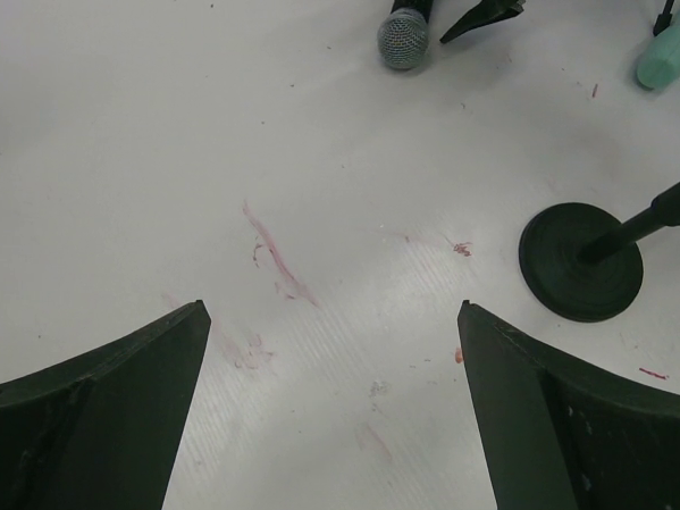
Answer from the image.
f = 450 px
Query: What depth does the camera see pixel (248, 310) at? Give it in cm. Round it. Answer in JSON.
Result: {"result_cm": 36}
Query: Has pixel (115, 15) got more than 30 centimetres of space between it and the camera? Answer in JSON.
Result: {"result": true}
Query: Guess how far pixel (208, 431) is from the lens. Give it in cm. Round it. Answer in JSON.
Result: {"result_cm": 32}
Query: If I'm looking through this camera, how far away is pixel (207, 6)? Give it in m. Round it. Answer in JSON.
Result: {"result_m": 0.46}
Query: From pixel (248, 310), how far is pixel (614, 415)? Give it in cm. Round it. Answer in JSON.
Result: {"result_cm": 32}
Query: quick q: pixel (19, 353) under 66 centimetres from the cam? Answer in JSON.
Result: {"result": true}
